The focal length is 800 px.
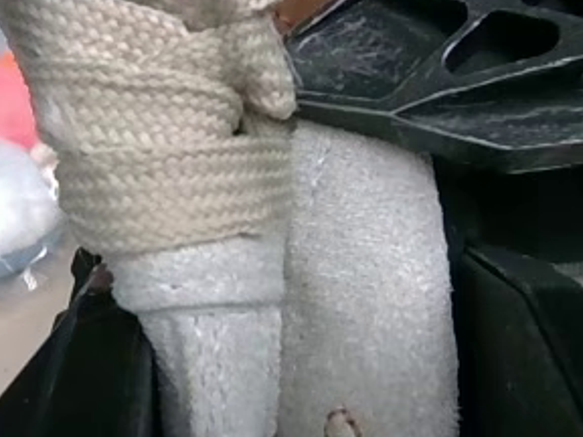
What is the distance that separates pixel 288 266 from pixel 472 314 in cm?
2.2

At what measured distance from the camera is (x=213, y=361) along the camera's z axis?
7.2 cm

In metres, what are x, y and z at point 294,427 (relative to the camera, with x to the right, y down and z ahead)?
(0.000, 0.022, 0.082)

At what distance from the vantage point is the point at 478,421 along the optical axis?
0.088 m

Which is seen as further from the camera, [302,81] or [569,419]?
[302,81]

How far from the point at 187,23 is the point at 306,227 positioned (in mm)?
24

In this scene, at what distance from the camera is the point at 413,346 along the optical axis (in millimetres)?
83

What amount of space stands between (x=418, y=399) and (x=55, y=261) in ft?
0.986

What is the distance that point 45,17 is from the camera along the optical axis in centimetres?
6.8

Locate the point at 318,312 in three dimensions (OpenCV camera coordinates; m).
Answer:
(0.003, 0.010, 0.082)

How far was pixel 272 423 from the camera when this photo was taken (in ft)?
0.257

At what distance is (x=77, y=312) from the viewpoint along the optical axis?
74mm

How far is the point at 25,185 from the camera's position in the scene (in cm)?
35.5

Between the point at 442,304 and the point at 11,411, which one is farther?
the point at 442,304

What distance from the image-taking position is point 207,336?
0.236 ft

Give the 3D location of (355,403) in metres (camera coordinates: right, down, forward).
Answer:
(0.006, 0.019, 0.082)

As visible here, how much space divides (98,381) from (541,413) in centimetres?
3.9

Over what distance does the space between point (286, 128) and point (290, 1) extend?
1.4 centimetres

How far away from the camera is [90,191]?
0.230 feet
